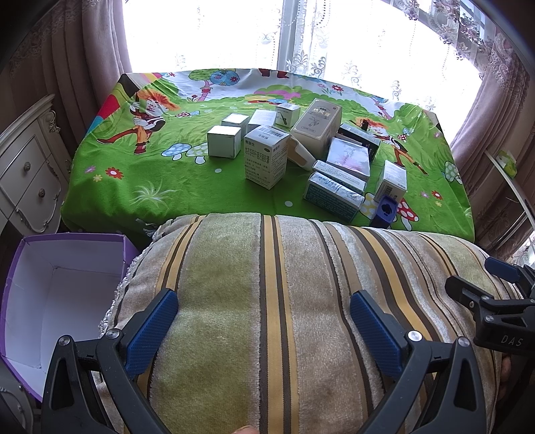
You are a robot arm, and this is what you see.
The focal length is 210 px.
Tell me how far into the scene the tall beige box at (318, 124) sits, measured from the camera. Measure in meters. It's about 0.282 m away.
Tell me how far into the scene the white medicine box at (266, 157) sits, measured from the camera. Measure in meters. It's about 0.225 m away.
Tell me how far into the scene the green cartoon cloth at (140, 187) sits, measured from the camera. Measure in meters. It's about 0.256 m away.
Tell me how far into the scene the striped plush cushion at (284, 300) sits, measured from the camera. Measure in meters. It's about 0.107 m away.
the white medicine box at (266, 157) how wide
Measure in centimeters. I'd put it at 5.5 cm.
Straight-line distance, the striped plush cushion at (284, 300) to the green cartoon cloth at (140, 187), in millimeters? Straight line: 261 mm.
